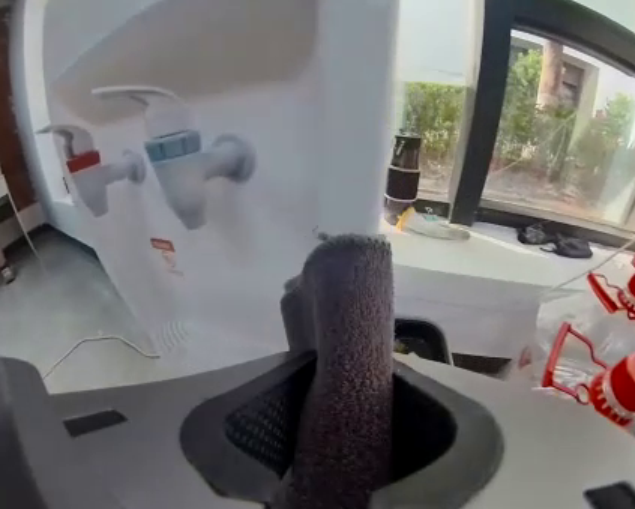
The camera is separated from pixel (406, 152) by 51.1 centimeters.
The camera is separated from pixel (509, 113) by 47.8 centimeters.
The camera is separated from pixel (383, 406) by 7.8 centimeters.
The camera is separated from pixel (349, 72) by 7.2 centimeters.
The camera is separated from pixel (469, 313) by 48.0 centimeters.
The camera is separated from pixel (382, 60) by 6.6 centimeters.
